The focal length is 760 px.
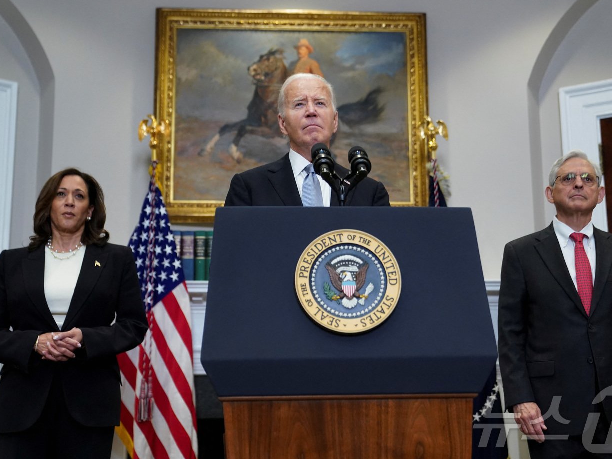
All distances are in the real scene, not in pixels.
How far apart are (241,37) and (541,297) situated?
2957mm

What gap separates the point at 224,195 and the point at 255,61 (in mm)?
953

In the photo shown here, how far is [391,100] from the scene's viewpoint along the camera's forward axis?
5119mm

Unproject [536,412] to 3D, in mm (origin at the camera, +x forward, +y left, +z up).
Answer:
(2894, -883, -701)

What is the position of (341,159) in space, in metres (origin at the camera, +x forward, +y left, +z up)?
(5.09, -0.24, 0.47)

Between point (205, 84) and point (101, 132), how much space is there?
747 mm

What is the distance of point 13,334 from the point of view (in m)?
3.04

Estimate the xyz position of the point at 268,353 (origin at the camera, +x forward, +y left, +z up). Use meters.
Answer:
(1.64, 0.08, -0.27)

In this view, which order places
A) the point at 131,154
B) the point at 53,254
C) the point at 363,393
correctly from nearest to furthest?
1. the point at 363,393
2. the point at 53,254
3. the point at 131,154

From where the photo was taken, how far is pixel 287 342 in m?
1.66

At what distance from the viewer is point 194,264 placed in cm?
476

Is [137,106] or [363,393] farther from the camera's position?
[137,106]

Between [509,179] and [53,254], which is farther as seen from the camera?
[509,179]

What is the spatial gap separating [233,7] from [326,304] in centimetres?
392

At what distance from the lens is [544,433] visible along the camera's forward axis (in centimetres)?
290

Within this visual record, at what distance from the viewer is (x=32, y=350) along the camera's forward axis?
9.79ft

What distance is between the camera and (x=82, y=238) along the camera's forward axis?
11.1ft

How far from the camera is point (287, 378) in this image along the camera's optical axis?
1.65m

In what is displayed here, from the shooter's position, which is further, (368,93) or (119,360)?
(368,93)

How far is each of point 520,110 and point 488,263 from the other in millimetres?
1062

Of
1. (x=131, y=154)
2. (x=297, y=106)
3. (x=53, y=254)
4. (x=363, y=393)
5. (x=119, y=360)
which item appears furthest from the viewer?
(x=131, y=154)

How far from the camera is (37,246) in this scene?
10.8ft

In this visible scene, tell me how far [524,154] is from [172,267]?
2.42 metres
